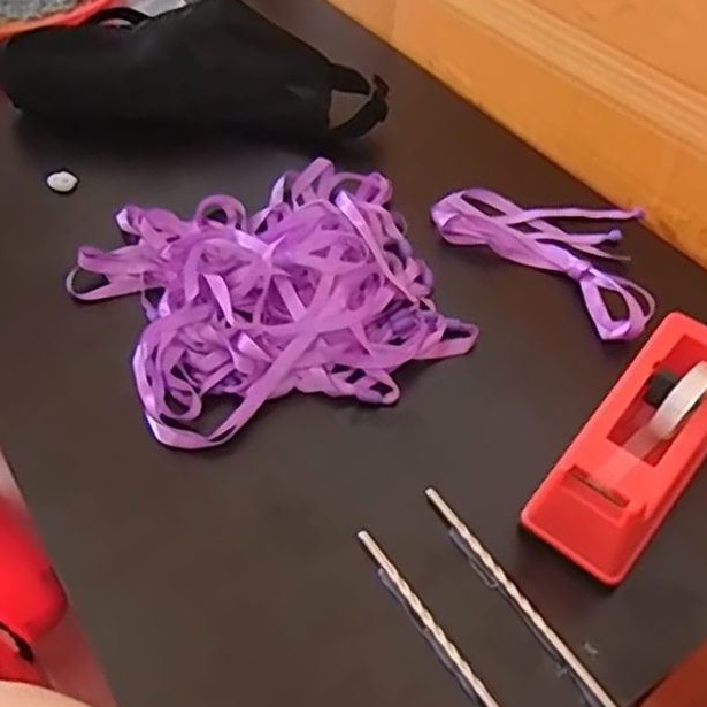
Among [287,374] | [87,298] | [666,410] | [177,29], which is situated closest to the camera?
[666,410]

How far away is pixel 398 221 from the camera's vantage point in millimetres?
635

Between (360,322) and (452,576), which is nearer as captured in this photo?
(452,576)

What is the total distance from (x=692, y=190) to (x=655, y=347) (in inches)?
8.66

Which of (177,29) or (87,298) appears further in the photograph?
(177,29)

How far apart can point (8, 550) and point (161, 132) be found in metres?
0.740

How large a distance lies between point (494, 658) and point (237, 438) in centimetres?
19.9

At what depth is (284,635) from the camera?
0.437 metres

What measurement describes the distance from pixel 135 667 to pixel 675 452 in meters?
0.316

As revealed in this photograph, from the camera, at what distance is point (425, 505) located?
0.475 metres

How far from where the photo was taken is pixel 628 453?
426 mm

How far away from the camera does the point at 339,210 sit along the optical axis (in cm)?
60.7

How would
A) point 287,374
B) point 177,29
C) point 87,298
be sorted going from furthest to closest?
point 177,29 > point 87,298 > point 287,374

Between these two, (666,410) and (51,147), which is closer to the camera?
(666,410)

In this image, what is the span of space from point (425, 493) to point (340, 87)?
0.425 meters

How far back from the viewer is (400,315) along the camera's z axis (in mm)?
566

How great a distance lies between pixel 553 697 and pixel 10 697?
257mm

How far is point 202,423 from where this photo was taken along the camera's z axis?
52.1 centimetres

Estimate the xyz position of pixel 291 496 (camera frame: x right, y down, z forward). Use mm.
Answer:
(-37, 84, 474)

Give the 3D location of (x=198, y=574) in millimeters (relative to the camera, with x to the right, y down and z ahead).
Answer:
(-87, 124, 452)

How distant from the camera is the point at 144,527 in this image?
0.461 metres

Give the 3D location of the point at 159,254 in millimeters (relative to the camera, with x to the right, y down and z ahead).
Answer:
(-147, -75, 597)

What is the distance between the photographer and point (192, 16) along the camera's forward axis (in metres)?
0.724
